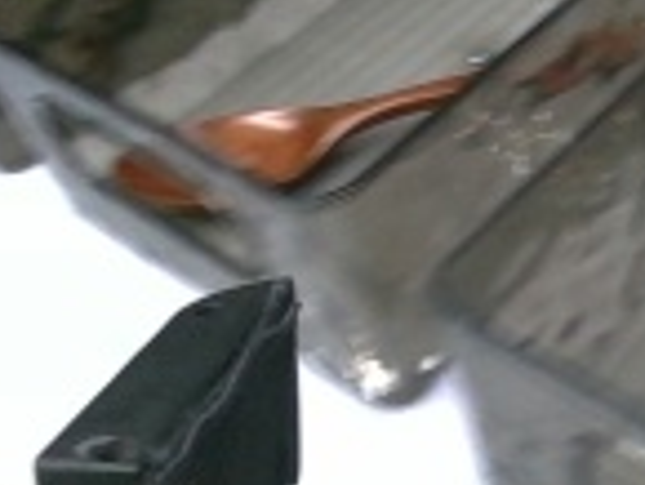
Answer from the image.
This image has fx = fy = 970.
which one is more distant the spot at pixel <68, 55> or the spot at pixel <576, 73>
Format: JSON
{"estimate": "spot at pixel <68, 55>"}
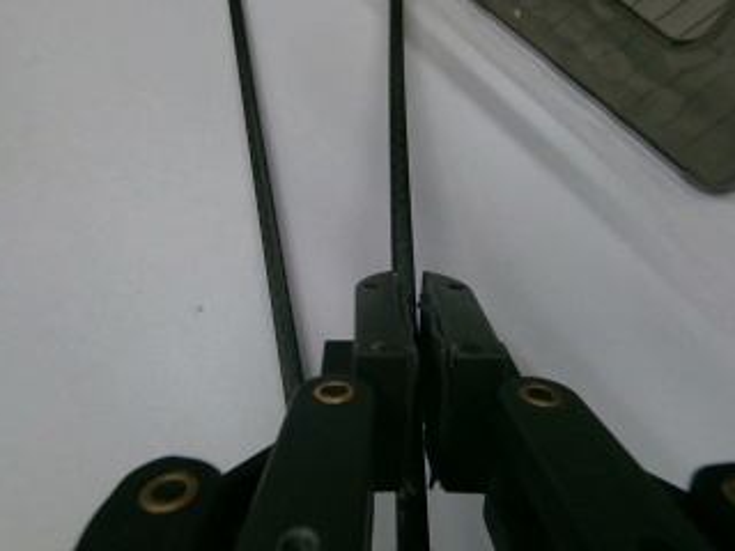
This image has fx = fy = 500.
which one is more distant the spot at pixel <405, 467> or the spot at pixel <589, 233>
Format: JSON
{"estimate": "spot at pixel <589, 233>"}
